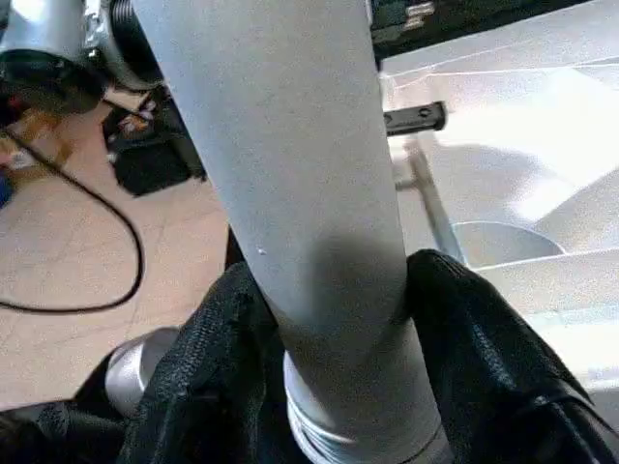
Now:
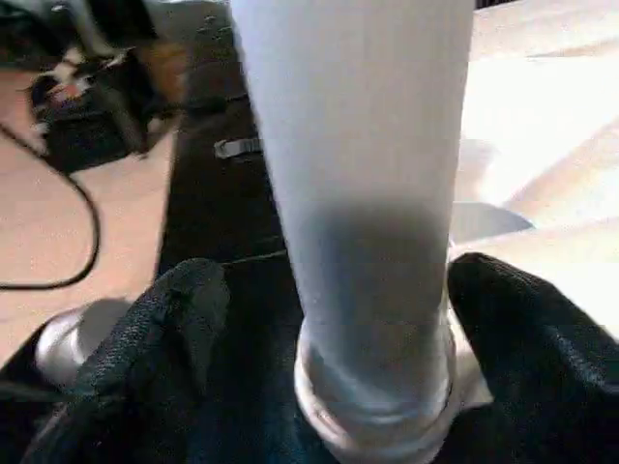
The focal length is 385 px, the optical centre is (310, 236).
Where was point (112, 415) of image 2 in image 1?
on the gripper
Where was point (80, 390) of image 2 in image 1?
on the gripper
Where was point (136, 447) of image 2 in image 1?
on the gripper
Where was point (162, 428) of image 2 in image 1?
on the gripper
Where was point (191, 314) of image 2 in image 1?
on the gripper
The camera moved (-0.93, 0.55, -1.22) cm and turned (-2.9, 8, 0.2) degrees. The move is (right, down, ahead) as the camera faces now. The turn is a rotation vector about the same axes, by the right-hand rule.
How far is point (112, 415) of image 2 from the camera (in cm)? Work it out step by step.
Match in image 1: it moves with the camera, so can't triangulate
Depth: about 5.8 cm
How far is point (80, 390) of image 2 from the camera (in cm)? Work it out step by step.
Match in image 1: it moves with the camera, so can't triangulate
Depth: about 5.8 cm
